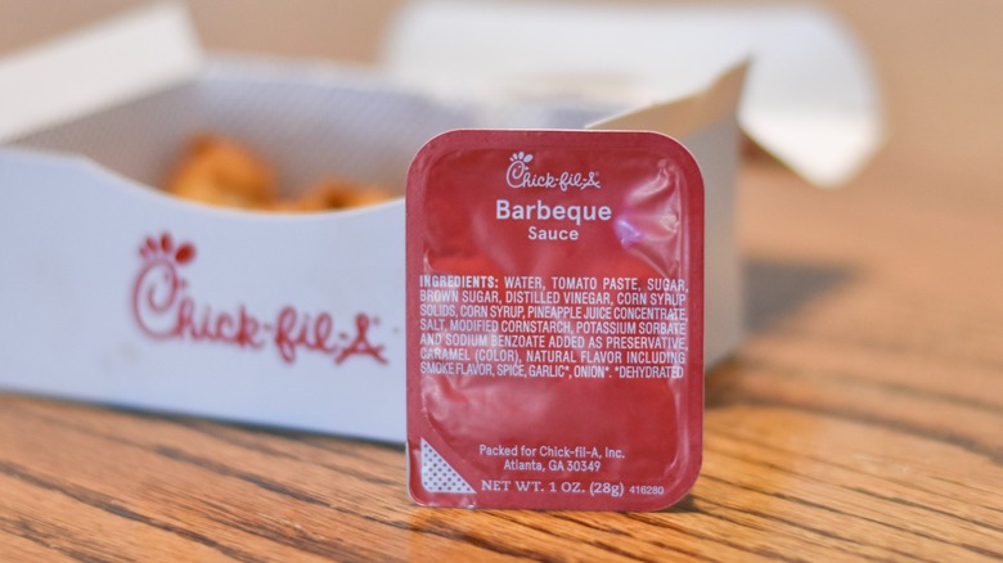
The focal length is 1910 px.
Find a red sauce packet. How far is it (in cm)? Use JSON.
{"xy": [553, 320], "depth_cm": 34.5}
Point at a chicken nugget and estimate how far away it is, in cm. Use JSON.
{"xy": [223, 175], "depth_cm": 45.5}
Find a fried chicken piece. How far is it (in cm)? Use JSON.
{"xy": [334, 197], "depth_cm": 43.4}
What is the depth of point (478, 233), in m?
0.345
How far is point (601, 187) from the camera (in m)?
0.343
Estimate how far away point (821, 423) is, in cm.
39.1
